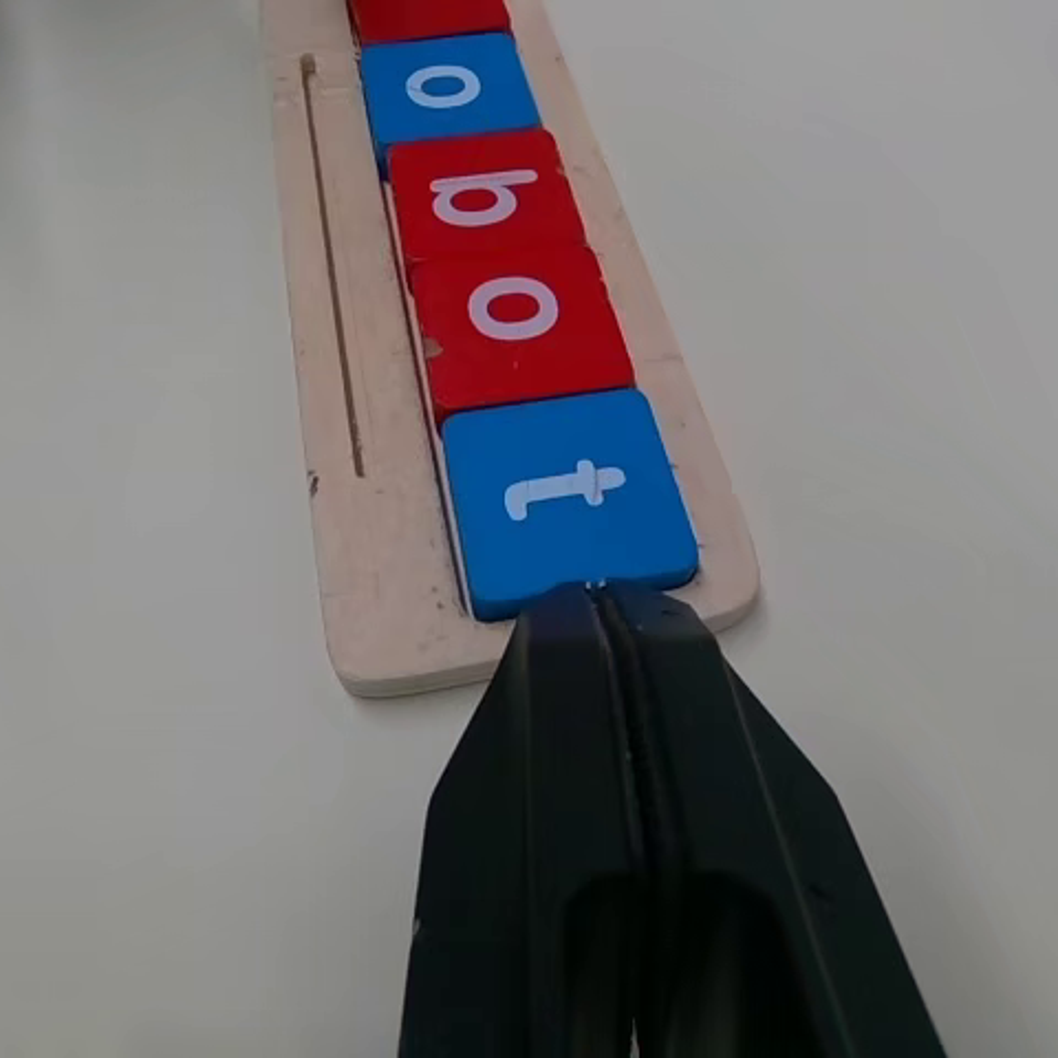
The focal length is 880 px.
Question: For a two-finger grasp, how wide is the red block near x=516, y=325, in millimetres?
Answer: 32 mm

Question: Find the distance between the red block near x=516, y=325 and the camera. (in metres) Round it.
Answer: 0.14 m

